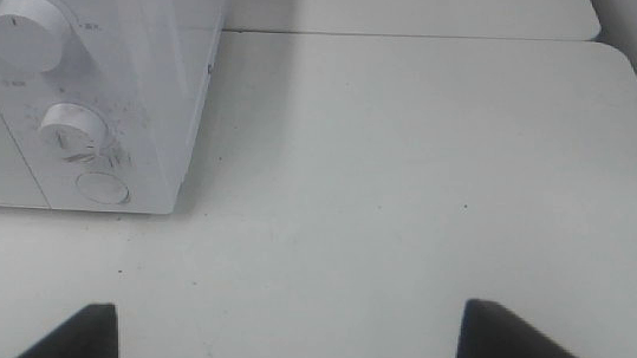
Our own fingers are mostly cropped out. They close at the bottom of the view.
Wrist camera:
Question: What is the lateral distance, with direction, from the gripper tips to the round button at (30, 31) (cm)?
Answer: left by 12.3 cm

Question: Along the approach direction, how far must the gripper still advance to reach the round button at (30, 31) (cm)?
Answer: approx. 20.4 cm

